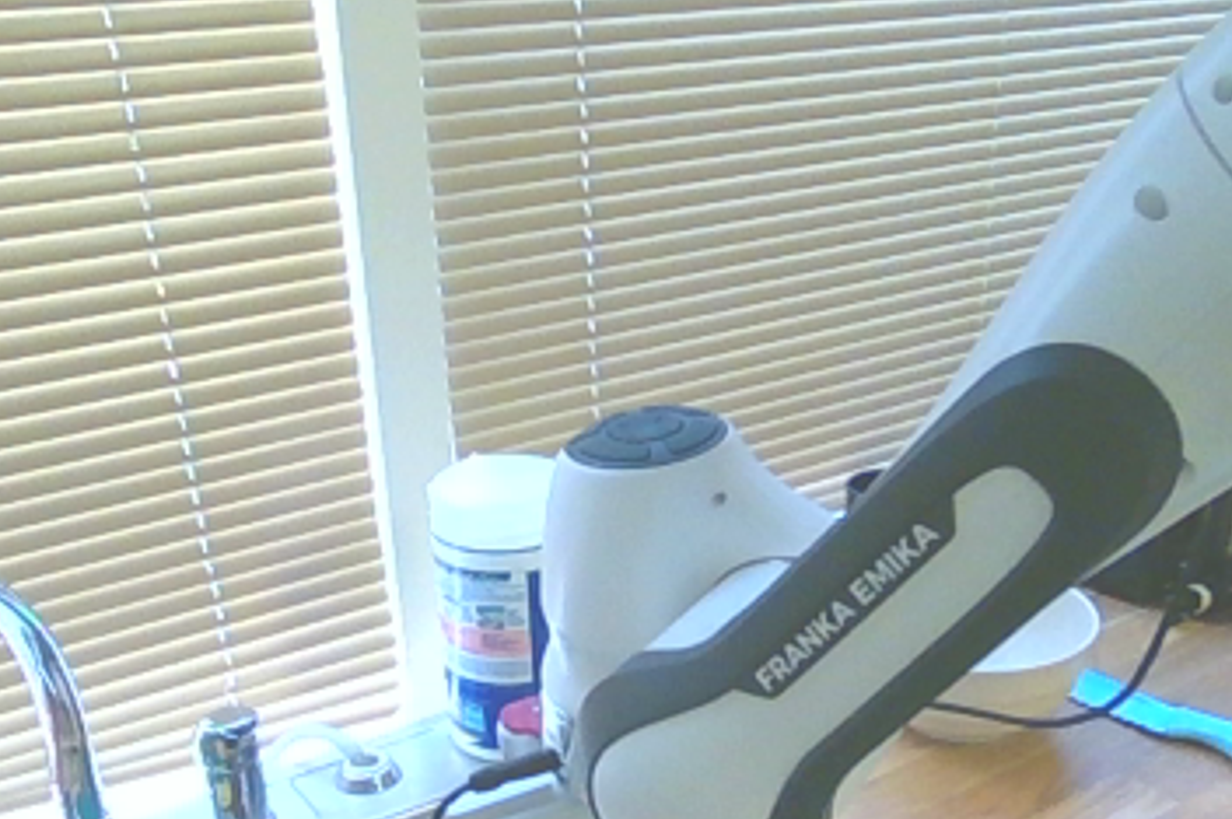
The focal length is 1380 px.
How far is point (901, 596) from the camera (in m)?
0.43
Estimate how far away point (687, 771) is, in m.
0.48
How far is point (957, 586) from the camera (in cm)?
41.9
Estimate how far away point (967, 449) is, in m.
0.40
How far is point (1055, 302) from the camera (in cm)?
40.3
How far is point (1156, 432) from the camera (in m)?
0.38
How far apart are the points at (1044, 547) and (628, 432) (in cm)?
21.8
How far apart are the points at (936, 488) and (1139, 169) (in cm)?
10.7
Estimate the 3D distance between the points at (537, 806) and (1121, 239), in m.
0.36
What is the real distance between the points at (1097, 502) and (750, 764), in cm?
14.5
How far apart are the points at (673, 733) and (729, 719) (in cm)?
2.2
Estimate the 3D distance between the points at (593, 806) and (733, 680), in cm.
19.2
